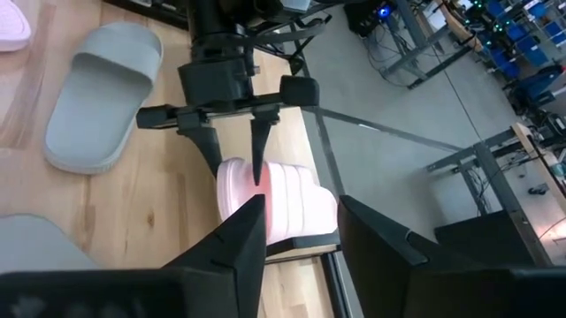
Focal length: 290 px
(1) If the fingertips moved straight toward the pink slide at 289,180 and could travel 470 mm, would they reach it? (yes/no)
Solution: yes
(2) Is the Euclidean distance from the gripper fingertips to the grey-green slide at 118,56 at most 670 mm? (yes/no)
Solution: yes
